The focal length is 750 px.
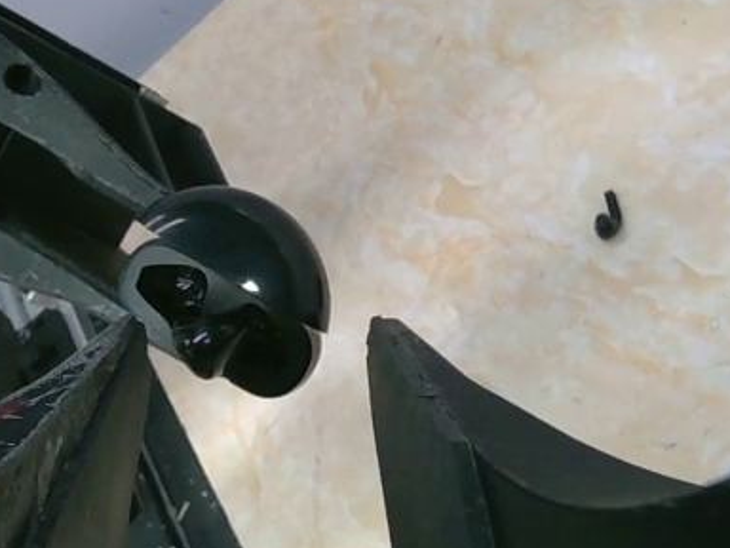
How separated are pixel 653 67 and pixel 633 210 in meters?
0.099

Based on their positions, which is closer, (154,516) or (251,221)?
(251,221)

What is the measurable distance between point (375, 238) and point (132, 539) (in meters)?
0.259

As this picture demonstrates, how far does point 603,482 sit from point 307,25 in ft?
1.942

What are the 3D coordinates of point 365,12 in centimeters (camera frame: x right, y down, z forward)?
(0.1, -21.1, 59.3)

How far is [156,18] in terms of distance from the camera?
70.3 centimetres

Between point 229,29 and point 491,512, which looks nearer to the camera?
point 491,512

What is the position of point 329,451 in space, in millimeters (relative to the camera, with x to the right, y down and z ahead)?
(-22, 109, 466)

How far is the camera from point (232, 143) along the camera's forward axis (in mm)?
595

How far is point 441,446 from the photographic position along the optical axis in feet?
0.293

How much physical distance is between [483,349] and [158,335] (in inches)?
12.06

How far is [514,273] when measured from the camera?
1.521ft

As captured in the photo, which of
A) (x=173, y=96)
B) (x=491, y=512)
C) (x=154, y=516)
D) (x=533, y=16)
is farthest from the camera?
(x=173, y=96)

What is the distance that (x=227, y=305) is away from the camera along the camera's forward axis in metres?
0.155

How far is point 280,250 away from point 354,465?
12.91 inches

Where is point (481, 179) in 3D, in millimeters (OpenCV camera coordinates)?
(75, -62, 496)

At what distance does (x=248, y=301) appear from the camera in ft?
0.499

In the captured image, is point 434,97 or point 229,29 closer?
point 434,97

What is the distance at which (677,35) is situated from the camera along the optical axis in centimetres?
48.1

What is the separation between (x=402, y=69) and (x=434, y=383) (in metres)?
0.479

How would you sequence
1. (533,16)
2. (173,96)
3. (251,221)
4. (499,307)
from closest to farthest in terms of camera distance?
(251,221), (499,307), (533,16), (173,96)

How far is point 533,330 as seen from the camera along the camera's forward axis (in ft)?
1.466

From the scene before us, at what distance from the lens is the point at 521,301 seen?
1.495ft
